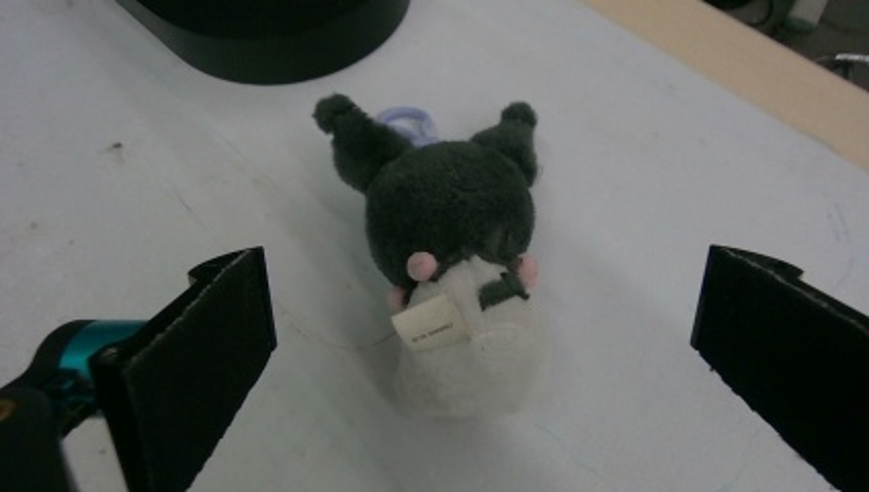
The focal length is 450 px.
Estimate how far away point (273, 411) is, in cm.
17.2
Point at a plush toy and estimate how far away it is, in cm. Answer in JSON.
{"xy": [445, 189], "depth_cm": 15.1}
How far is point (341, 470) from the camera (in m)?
0.164
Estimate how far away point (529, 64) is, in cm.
24.5
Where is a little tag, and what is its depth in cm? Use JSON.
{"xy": [429, 324], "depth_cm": 12.6}
